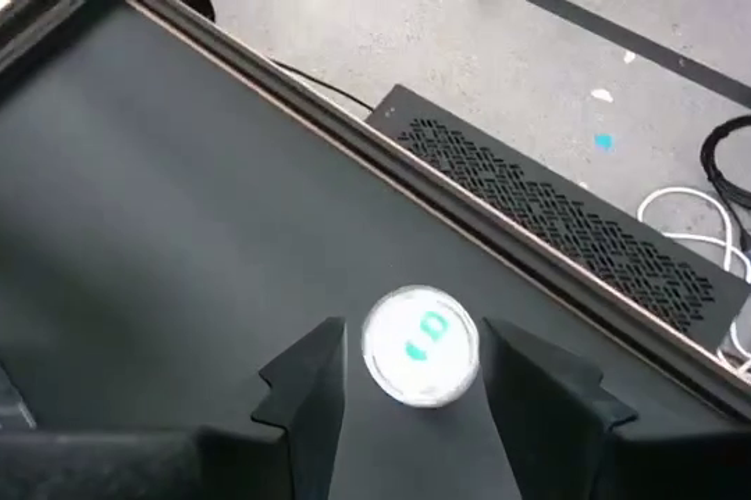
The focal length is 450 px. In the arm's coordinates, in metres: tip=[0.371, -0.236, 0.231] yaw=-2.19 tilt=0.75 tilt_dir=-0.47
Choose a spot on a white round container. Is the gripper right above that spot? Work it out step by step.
White round container: at (422, 345)
Spot straight below the gripper: (425, 376)
Error right in the picture ≈ -0.001 m
Error up in the picture ≈ 0.014 m
Picture right, in the arm's axes = (cos(yaw), sin(yaw)) = (cos(-2.19), sin(-2.19)) = (-0.580, -0.814)
Picture up, in the arm's axes = (-sin(yaw), cos(yaw)) = (0.814, -0.580)
Move = error right * picture right + error up * picture up = -0.001 * (-0.580, -0.814) + 0.014 * (0.814, -0.580) = (0.012, -0.007) m
Target = tip + move = (0.371, -0.236) + (0.012, -0.007) = (0.383, -0.243) m
Distance to move = sqrt(0.012^2 + (-0.007)^2) = 0.014 m
Lined up (within 0.02 m)? 0.014 < 0.02, so yes
